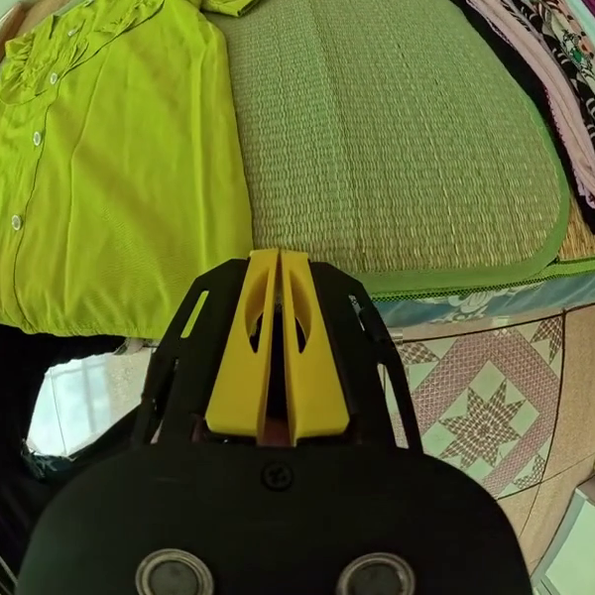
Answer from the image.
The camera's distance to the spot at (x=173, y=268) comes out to 25.0 cm.
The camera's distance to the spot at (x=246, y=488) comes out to 4.7 cm.
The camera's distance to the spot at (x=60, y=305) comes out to 27.1 cm.
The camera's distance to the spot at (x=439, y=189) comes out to 22.5 cm.
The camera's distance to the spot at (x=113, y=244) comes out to 25.9 cm.
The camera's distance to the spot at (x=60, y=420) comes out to 116.5 cm.
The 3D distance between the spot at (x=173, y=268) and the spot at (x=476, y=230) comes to 28.6 cm.
